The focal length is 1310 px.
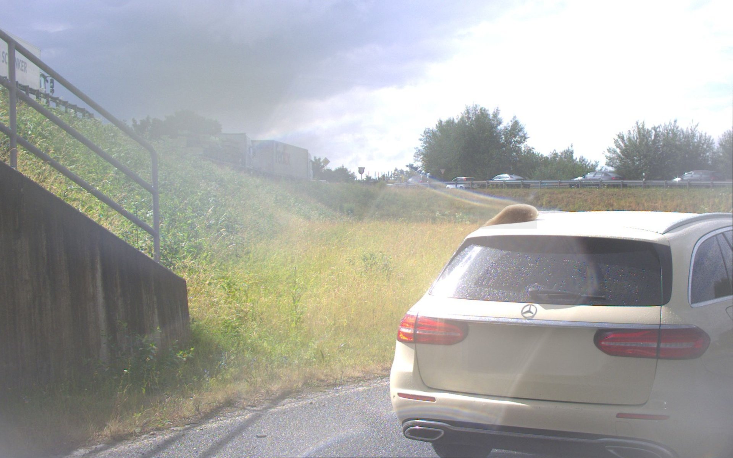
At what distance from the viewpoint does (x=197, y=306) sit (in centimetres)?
1319

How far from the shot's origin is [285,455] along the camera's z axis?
7933 mm

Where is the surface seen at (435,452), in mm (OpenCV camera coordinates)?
(360, 1135, 6548)

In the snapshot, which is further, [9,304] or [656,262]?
[9,304]

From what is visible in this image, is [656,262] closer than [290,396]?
Yes

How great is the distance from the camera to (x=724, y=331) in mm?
6383

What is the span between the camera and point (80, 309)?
11.6 m

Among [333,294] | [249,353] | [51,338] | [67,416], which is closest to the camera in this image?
[67,416]

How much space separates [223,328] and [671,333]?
27.8 ft

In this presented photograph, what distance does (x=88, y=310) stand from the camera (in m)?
11.6

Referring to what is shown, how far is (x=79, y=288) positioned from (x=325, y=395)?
2.62m

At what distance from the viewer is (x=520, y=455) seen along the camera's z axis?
6.34 m

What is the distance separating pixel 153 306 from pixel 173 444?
13.7 ft

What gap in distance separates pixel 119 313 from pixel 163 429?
3324 millimetres

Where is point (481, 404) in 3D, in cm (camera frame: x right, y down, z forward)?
(58, 88, 644)

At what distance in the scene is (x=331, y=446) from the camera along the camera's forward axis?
27.0 feet

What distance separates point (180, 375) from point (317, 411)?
2.57 metres

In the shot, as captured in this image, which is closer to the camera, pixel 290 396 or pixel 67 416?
pixel 67 416

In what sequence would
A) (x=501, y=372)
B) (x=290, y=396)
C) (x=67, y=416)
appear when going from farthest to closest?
(x=290, y=396) → (x=67, y=416) → (x=501, y=372)

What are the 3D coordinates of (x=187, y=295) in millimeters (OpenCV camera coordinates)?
(-1726, 695, 12799)

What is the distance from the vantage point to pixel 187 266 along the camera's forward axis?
13.3 metres

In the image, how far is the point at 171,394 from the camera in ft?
35.1

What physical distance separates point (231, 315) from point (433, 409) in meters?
8.14
